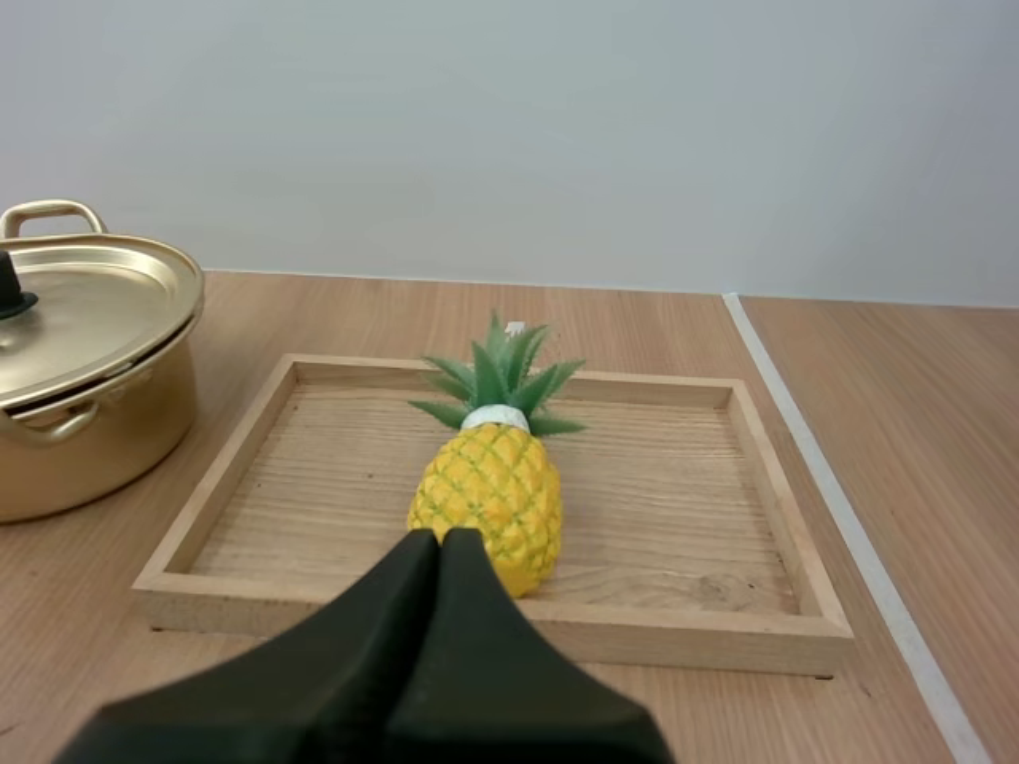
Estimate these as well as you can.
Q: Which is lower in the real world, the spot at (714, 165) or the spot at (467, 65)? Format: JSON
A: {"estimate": "spot at (714, 165)"}
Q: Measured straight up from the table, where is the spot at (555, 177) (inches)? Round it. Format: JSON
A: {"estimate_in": 3}
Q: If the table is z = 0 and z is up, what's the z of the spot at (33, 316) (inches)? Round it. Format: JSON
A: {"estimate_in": 3}
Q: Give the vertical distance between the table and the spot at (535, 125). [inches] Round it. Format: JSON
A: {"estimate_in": 5}
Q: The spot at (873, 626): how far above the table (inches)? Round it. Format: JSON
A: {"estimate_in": 0}
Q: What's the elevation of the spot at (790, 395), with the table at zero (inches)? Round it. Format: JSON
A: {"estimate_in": 0}
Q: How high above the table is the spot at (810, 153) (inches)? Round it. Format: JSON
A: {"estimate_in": 4}
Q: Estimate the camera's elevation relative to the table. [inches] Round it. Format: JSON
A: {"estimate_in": 9}
